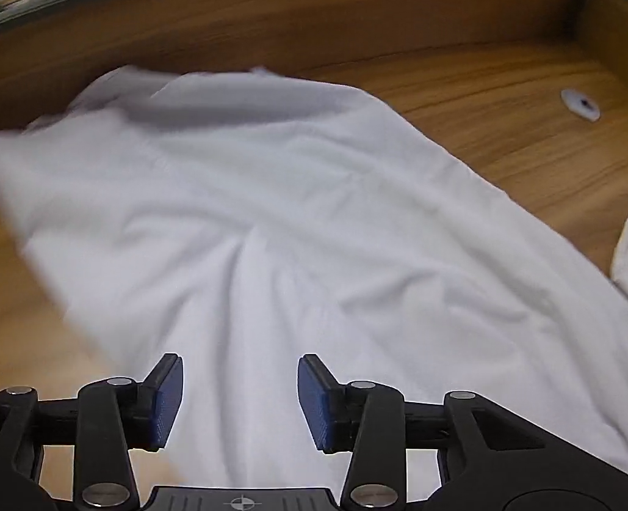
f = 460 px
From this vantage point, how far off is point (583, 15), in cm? 58.7cm
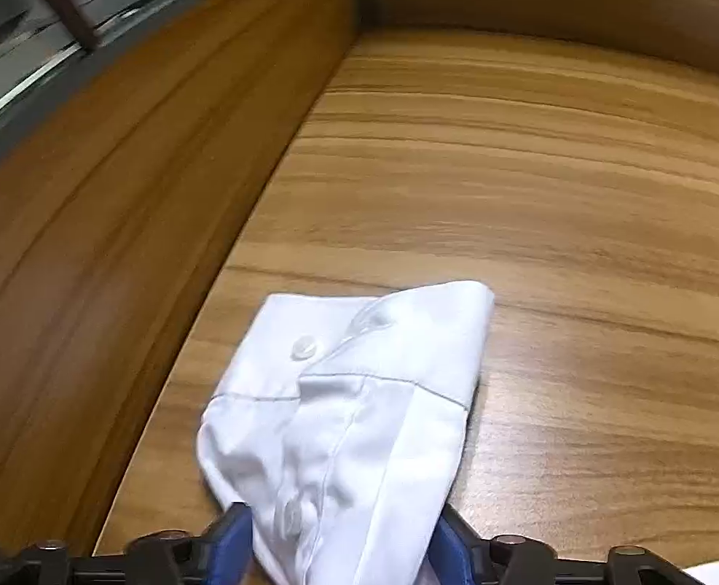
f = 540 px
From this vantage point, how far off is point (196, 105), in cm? 25.2cm
